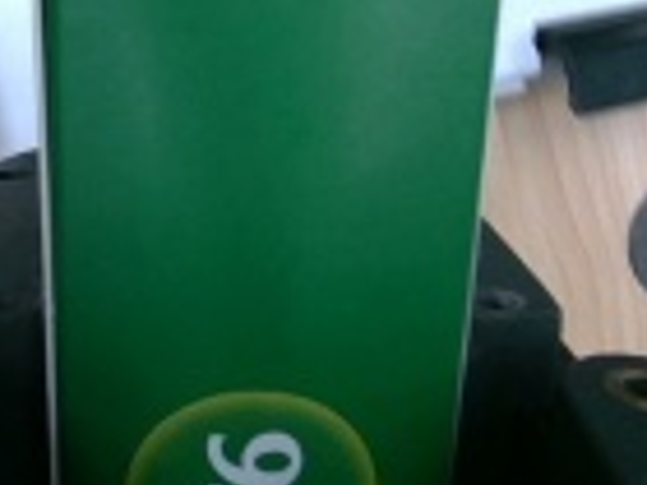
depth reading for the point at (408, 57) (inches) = 2.7
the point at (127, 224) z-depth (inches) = 2.7
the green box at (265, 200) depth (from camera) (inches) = 2.7
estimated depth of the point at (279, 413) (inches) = 2.9
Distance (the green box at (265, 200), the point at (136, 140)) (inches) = 0.4
